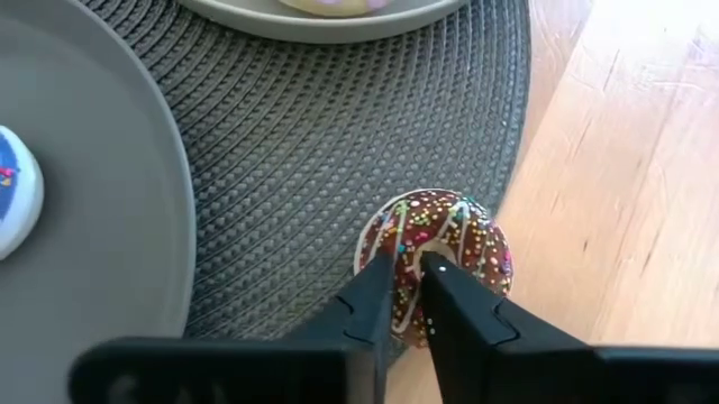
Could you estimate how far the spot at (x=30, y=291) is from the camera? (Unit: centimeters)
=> 10.3 cm
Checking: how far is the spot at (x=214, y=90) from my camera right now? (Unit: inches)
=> 5.1 in
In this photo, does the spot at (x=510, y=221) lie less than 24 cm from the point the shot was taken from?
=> yep
